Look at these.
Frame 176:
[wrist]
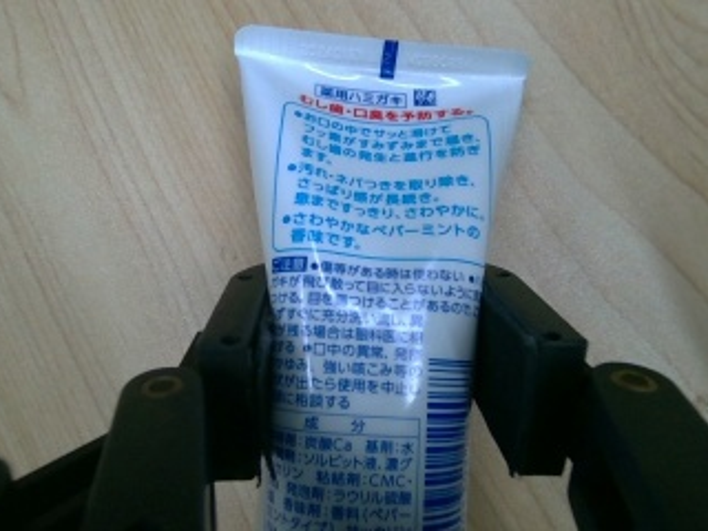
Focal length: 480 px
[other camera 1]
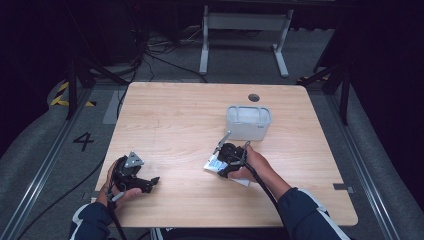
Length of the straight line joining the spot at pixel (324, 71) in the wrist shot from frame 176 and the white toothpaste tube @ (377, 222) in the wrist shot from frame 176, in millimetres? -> The direct distance between the spot at pixel (324, 71) in the wrist shot from frame 176 and the white toothpaste tube @ (377, 222) in the wrist shot from frame 176 works out to 27 millimetres.
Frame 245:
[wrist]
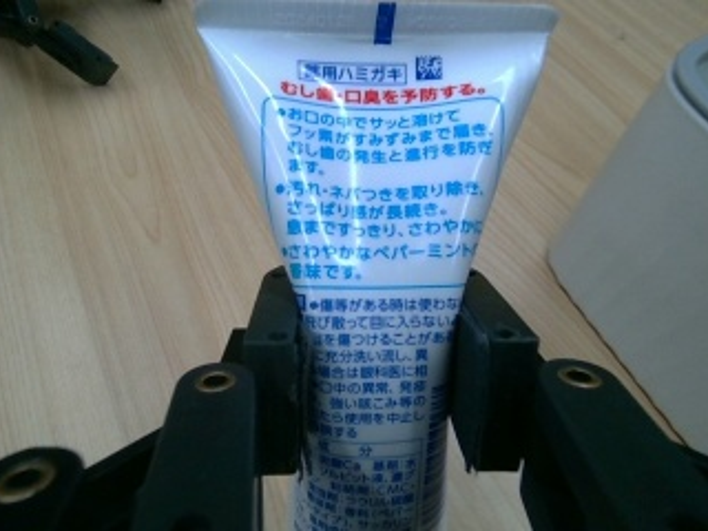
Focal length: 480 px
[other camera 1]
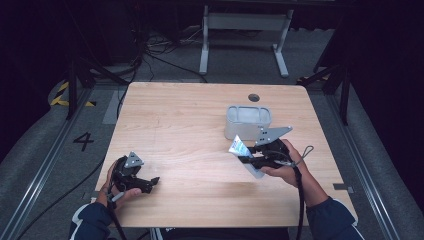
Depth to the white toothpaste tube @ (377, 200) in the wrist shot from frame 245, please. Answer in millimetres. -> The white toothpaste tube @ (377, 200) in the wrist shot from frame 245 appears at a camera distance of 77 millimetres.
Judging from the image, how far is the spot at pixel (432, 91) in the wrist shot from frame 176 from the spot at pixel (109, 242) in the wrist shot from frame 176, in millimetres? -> The spot at pixel (432, 91) in the wrist shot from frame 176 and the spot at pixel (109, 242) in the wrist shot from frame 176 sit about 79 millimetres from each other.
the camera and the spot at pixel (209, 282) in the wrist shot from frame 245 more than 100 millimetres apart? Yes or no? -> yes
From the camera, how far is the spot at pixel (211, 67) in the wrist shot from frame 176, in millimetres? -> The spot at pixel (211, 67) in the wrist shot from frame 176 lies at roughly 111 millimetres from the camera.
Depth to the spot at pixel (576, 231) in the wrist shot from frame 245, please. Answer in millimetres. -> The distance from the camera to the spot at pixel (576, 231) in the wrist shot from frame 245 is 220 millimetres.
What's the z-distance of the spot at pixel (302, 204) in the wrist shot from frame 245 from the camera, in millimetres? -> Measured from the camera, the spot at pixel (302, 204) in the wrist shot from frame 245 is 77 millimetres away.
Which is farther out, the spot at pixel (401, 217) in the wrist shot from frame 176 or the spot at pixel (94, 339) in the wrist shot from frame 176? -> Between the spot at pixel (94, 339) in the wrist shot from frame 176 and the spot at pixel (401, 217) in the wrist shot from frame 176, the one that lies farther from the camera is the spot at pixel (94, 339) in the wrist shot from frame 176.
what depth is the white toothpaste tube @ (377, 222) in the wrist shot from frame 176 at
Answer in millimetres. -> The distance from the camera to the white toothpaste tube @ (377, 222) in the wrist shot from frame 176 is 78 millimetres.
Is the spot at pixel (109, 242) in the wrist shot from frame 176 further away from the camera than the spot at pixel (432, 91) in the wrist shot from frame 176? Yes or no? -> yes
